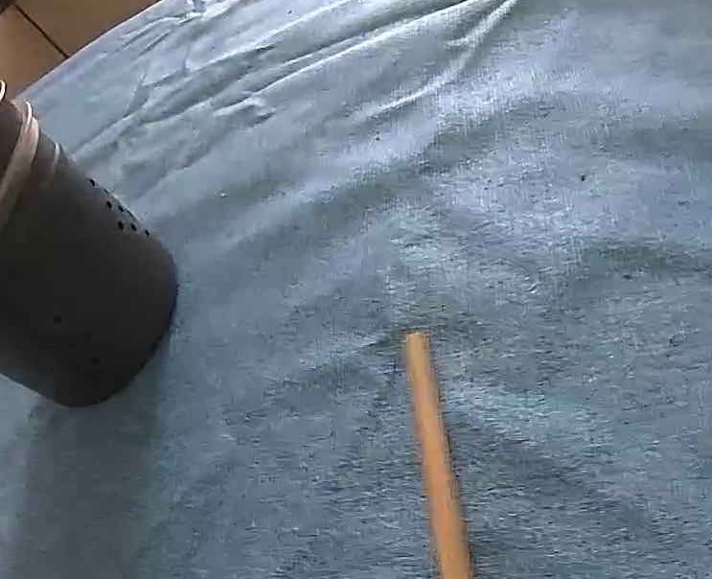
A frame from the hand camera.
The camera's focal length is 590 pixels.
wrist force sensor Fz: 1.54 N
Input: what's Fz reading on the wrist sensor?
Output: 1.54 N
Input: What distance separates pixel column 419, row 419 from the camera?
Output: 14.5 cm.
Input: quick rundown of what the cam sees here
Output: A dark grey container with small holes is at the left on a wrinkled blue-green cloth, and a thin light-brown stick extends up from the bottom edge.
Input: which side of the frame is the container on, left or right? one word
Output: Left
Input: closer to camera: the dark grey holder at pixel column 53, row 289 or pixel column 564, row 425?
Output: Pixel column 564, row 425.
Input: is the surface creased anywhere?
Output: Yes, there are creases in it, most clearly near the top.
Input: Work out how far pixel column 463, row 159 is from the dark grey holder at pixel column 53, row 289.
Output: 13.6 cm.
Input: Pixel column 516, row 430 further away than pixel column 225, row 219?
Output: No.
